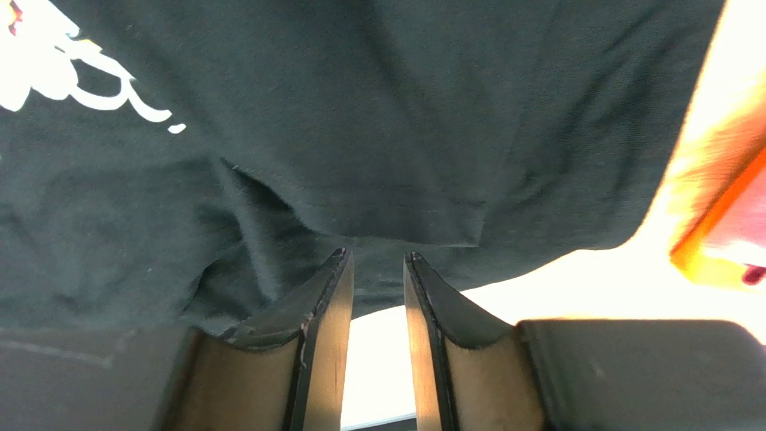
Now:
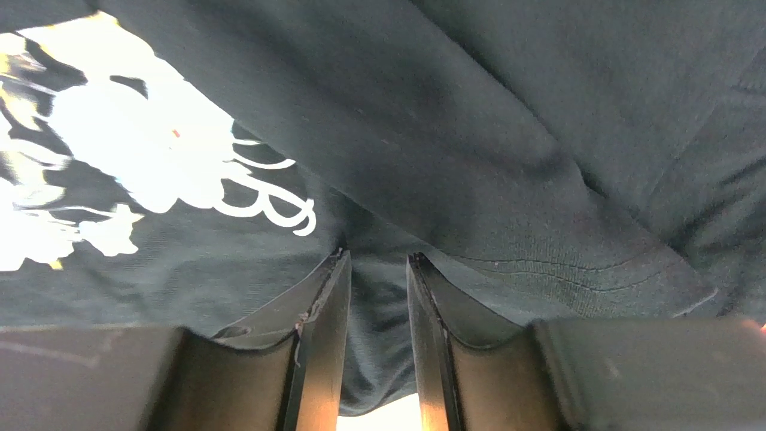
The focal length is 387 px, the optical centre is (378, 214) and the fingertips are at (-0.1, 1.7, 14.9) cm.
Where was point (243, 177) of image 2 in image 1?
[95, 57]
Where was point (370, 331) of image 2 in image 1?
[267, 238]
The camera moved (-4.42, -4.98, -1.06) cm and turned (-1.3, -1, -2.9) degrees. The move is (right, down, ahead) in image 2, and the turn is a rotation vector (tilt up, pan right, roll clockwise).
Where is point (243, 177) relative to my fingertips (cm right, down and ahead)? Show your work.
Match in image 1: (95, 57)
Lens distortion: small
With the camera's turn undone = (95, 57) rotated by (1.3, 1, 2.9) degrees = (111, 35)
Parallax in y = 35 − 177 = -142 px
Pixels from centre = 35 − 214 = -179 px
Depth = (focal length × move down − pixels from centre × move ahead) / parallax = (387 × (-4.98) − (-179) × (-1.06)) / (-142) = (-1927.26 − 189.74) / (-142) = -2117 / (-142) = 14.9 cm
Right of the camera = (x − centre x) × depth / focal length = (243 − 378) × 14.9 / 387 = -5.2 cm
Down from the camera = (y − centre y) × depth / focal length = (177 − 214) × 14.9 / 387 = -1.4 cm
From the fingertips = (right, down, depth) − fingertips = (-5.2, -1.4, 14.9) − (-0.1, 1.7, 14.9) = (-5.1, -3.1, 0.0) cm
Between the fingers? no
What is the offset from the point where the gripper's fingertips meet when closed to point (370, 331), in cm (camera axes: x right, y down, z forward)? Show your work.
Match in image 1: (267, 238)
Lens distortion: small
With the camera's turn undone = (267, 238) rotated by (1.3, 1, 2.9) degrees = (274, 224)
Parallax in y = 224 − 331 = -107 px
Pixels from centre = 224 − 214 = 10 px
Depth = (focal length × move down − pixels from centre × move ahead) / parallax = (387 × (-4.98) − 10 × (-1.06)) / (-107) = (-1927.26 − (-10.6)) / (-107) = -1916.66 / (-107) = 17.9 cm
Right of the camera = (x − centre x) × depth / focal length = (370 − 378) × 17.9 / 387 = -0.4 cm
Down from the camera = (y − centre y) × depth / focal length = (331 − 214) × 17.9 / 387 = 5.4 cm
From the fingertips = (right, down, depth) − fingertips = (-0.4, 5.4, 17.9) − (-0.1, 1.7, 14.9) = (-0.3, 3.7, 3.0) cm
Between the fingers? no
